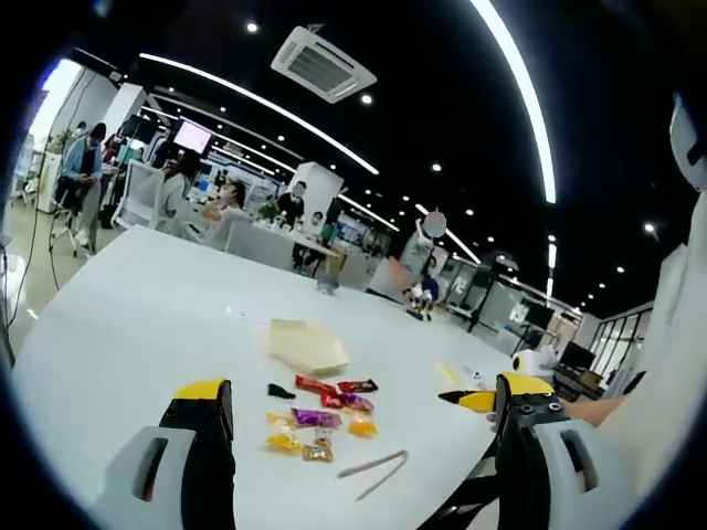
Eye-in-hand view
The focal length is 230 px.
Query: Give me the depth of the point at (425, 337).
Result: Somewhere near 116.1 centimeters.
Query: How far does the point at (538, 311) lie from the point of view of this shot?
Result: Estimated at 303.0 centimeters.
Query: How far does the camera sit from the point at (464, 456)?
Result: Maybe 33.7 centimeters.
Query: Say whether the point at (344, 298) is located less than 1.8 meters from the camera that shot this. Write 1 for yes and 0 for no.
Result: 1
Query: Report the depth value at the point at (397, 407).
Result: Looks like 46.2 centimeters.
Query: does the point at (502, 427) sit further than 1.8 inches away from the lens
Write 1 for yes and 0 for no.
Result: 1
